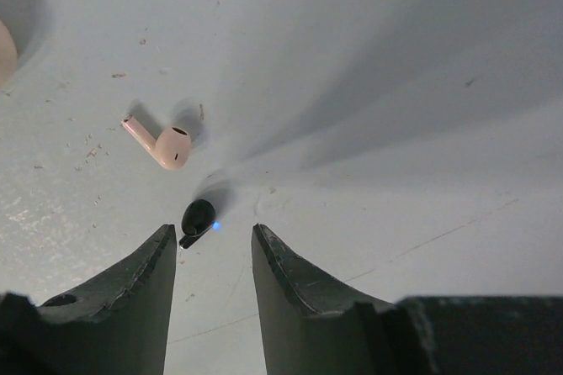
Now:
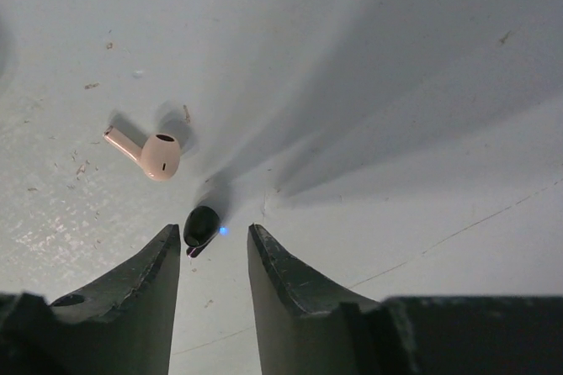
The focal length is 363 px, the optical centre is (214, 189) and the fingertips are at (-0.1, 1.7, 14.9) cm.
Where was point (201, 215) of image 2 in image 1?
[200, 208]
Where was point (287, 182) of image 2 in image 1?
[282, 184]
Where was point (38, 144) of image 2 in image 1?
[54, 123]
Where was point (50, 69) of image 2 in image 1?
[83, 55]
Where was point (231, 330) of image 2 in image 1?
[210, 324]
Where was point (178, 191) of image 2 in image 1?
[181, 183]
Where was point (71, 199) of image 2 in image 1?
[76, 181]
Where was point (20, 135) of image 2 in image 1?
[39, 113]
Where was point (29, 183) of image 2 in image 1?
[36, 161]
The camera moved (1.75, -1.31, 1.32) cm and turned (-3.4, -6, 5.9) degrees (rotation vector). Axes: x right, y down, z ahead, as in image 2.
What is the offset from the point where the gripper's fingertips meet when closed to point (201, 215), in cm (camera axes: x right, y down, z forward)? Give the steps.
In image 1: (200, 208)
Lens distortion: small
Without the rotation = (200, 208) rotated by (3.4, 6, -5.9) degrees = (239, 186)
Parallax in x = 239 - 201 = 38 px
Pixels from centre = 239 - 214 = 25 px
Depth = (focal length * move right - pixels from centre * move ahead) / parallax = (363 * 1.75 - 25 * 1.32) / 38 = (635.25 - 33) / 38 = 602.25 / 38 = 15.8 cm
Right of the camera = (x - centre x) * depth / focal length = (201 - 214) * 15.8 / 363 = -0.6 cm
Down from the camera = (y - centre y) * depth / focal length = (215 - 189) * 15.8 / 363 = 1.1 cm
From the fingertips = (right, down, depth) - fingertips = (-0.6, 1.1, 15.8) - (-0.1, 1.7, 14.9) = (-0.5, -0.6, 0.9) cm
Between the fingers? maybe
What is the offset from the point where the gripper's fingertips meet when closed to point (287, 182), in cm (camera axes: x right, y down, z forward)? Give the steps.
In image 1: (282, 184)
Lens distortion: small
Without the rotation = (282, 184) rotated by (3.4, 6, -5.9) degrees = (320, 153)
Parallax in x = 320 - 287 = 33 px
Pixels from centre = 320 - 214 = 106 px
Depth = (focal length * move right - pixels from centre * move ahead) / parallax = (363 * 1.75 - 106 * 1.32) / 33 = (635.25 - 139.92) / 33 = 495.33 / 33 = 15.0 cm
Right of the camera = (x - centre x) * depth / focal length = (287 - 214) * 15.0 / 363 = 3.0 cm
Down from the camera = (y - centre y) * depth / focal length = (182 - 189) * 15.0 / 363 = -0.3 cm
From the fingertips = (right, down, depth) - fingertips = (3.0, -0.3, 15.0) - (-0.1, 1.7, 14.9) = (3.1, -2.0, 0.1) cm
Between the fingers? no
